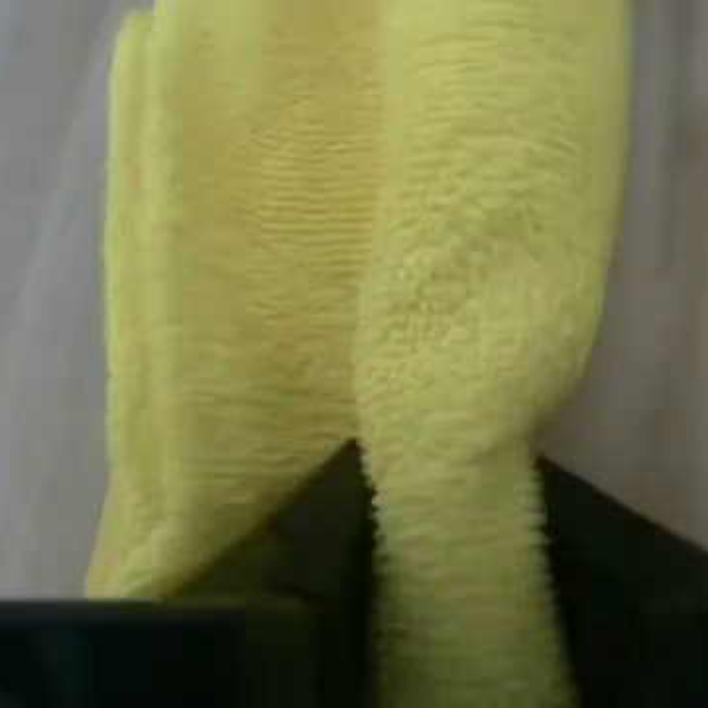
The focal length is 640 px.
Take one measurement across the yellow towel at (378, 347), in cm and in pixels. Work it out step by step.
Physical size ≈ 7.9 cm
Edges: (106, 336), (587, 357)
Size in the image = sqrt((587 - 106)^2 + (357 - 336)^2) = 481 px
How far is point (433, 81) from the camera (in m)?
0.095
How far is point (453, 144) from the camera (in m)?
0.092
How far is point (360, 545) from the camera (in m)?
0.076
